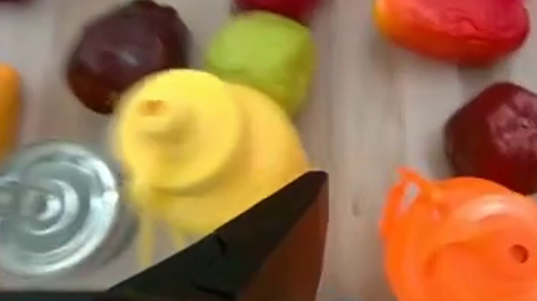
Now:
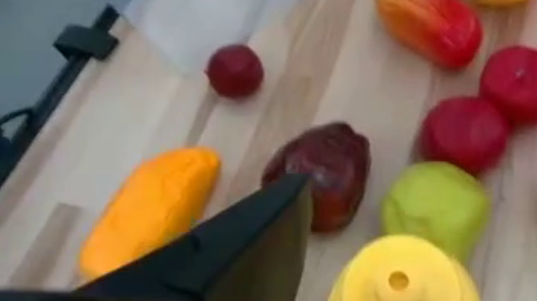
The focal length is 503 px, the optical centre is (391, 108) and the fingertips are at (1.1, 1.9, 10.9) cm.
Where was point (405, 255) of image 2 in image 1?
[172, 86]
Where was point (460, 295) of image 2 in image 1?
[237, 113]
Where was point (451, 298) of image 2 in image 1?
[225, 117]
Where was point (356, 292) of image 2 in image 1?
[125, 136]
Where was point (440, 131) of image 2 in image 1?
out of view
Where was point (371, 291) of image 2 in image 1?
[138, 126]
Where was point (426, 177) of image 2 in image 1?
[238, 29]
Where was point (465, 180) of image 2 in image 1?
[282, 23]
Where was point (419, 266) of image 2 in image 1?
[185, 93]
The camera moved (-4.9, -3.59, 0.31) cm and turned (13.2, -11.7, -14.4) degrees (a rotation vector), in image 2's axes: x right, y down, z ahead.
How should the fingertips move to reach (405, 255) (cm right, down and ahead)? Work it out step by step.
In image 1: (172, 86)
Lens distortion: small
With the camera's turn undone = (172, 86) rotated by (-13.2, 11.7, 14.4) degrees = (282, 161)
Disparity in x = 282 - 405 = -123 px
Pixels from centre = 282 - 391 = -109 px
Depth = (focal length * move right - pixels from centre * move ahead) / disparity = (503 * (-4.9) - (-109) * 0.31) / (-123) = (-2464.7 - (-33.79)) / (-123) = -2430.91 / (-123) = 19.8 cm
Right of the camera = (x - centre x) * depth / focal length = (405 - 391) * 19.8 / 503 = 0.6 cm
Down from the camera = (y - centre y) * depth / focal length = (255 - 108) * 19.8 / 503 = 5.8 cm
From the fingertips = (right, down, depth) - fingertips = (0.6, 5.8, 19.8) - (1.1, 1.9, 10.9) = (-0.5, 3.9, 8.9) cm
Would the fingertips close on that exact spot? no
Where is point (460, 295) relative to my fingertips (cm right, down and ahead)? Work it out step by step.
In image 1: (237, 113)
Lens distortion: small
With the camera's turn undone = (237, 113) rotated by (-13.2, 11.7, 14.4) degrees = (331, 202)
Disparity in x = 331 - 460 = -129 px
Pixels from centre = 331 - 391 = -60 px
Depth = (focal length * move right - pixels from centre * move ahead) / disparity = (503 * (-4.9) - (-60) * 0.31) / (-129) = (-2464.7 - (-18.6)) / (-129) = -2446.1 / (-129) = 19.0 cm
Right of the camera = (x - centre x) * depth / focal length = (460 - 391) * 19.0 / 503 = 2.6 cm
Down from the camera = (y - centre y) * depth / focal length = (295 - 108) * 19.0 / 503 = 7.1 cm
From the fingertips = (right, down, depth) - fingertips = (2.6, 7.1, 19.0) - (1.1, 1.9, 10.9) = (1.5, 5.2, 8.1) cm
Would the fingertips close on that exact spot? no
